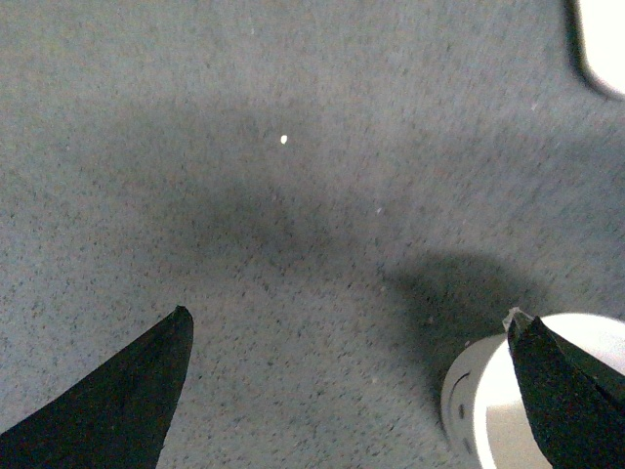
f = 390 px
Question: If the end effector travels 10 millimeters straight along where it's pointed, does it stop short of the white mug located at (483, 400)?
Answer: Yes

Question: What two moves in the plane at right angles to the fingers would put the TCP in line with the white mug located at (483, 400)? (in millimetres)
Answer: 60 to the right, then 63 down

